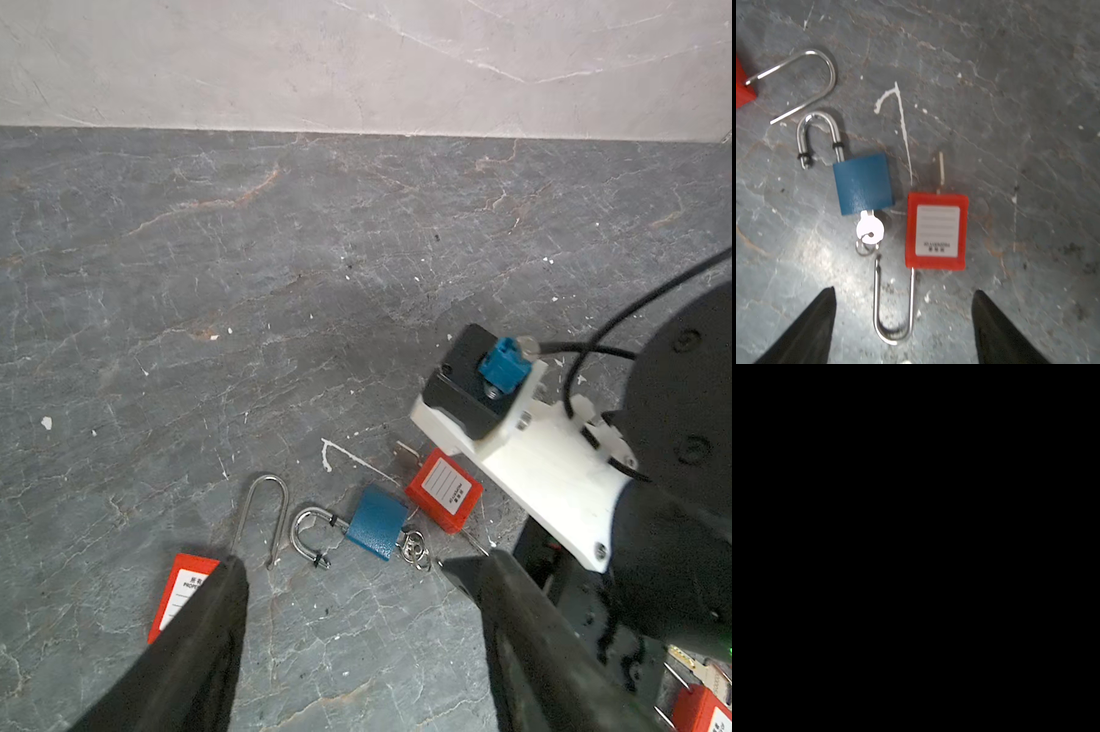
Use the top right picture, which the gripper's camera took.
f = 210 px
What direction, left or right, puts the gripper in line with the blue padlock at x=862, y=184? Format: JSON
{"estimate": "left"}
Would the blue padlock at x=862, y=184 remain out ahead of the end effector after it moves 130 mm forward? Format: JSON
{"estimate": false}
